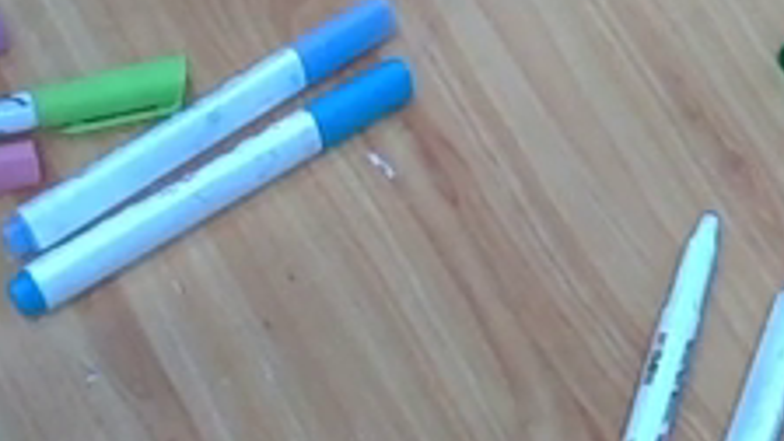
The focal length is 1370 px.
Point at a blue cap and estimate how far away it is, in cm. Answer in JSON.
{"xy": [351, 33], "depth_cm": 36.9}
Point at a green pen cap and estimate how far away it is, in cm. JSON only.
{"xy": [141, 92], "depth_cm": 36.1}
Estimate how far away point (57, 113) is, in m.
0.36
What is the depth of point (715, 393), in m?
0.36
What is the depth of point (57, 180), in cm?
36.2
